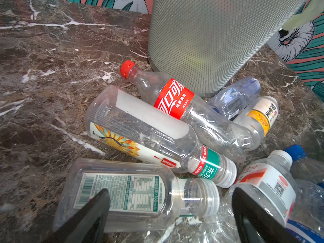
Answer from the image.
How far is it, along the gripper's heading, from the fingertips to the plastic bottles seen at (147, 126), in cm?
For the fingertips to be even with the plastic bottles seen at (147, 126), the arm must advance 8.1 centimeters.
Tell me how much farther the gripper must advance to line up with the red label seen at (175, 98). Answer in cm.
The approach depth from the fingertips to the red label seen at (175, 98) is about 13.5 centimeters.
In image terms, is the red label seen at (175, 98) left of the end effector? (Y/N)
N
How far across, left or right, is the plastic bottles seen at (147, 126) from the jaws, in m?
Measured left/right from the fingertips, the plastic bottles seen at (147, 126) sits 0.025 meters left.
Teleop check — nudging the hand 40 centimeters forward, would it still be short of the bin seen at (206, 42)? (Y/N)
N
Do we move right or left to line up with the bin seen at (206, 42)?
The lateral correction needed for the bin seen at (206, 42) is to the right.
